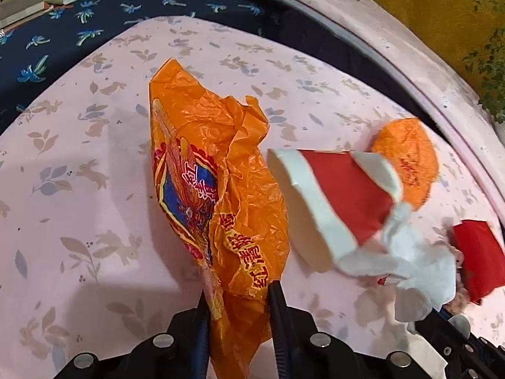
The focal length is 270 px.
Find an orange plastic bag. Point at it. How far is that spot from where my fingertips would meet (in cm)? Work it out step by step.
Where the fingertips would meet: at (240, 290), depth ≈ 13.1 cm
Orange plastic bag: at (219, 197), depth ≈ 12.4 cm
Ahead = object depth − fingertip depth = 12.4 − 13.1 = -0.7 cm
Right of the fingertips ≈ -1.0 cm
Down from the fingertips ≈ -4.5 cm
Distance = √(ahead² + right² + down²) = √((-0.7)² + (-1.0)² + (-4.5)²) = 4.7 cm
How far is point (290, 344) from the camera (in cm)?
7.7
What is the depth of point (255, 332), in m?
0.113
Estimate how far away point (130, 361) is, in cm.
6.6
